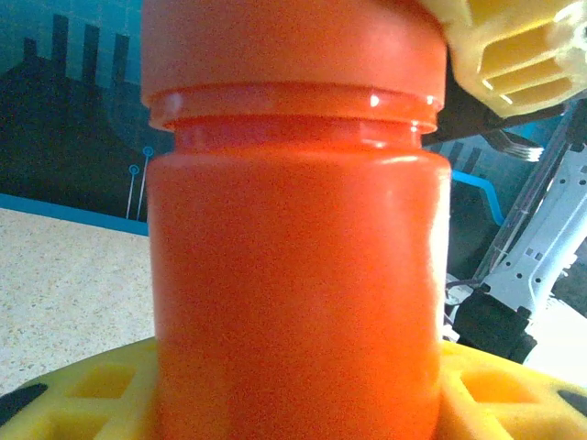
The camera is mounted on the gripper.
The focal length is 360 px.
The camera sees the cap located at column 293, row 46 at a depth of 1.8 inches.
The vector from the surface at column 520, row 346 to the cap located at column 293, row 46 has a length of 18.8 inches.
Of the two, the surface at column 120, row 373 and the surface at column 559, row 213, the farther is the surface at column 559, row 213.
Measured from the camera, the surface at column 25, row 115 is 22.3 inches away.
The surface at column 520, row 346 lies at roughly 16.1 inches from the camera.
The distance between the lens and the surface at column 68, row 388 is 2.4 inches.
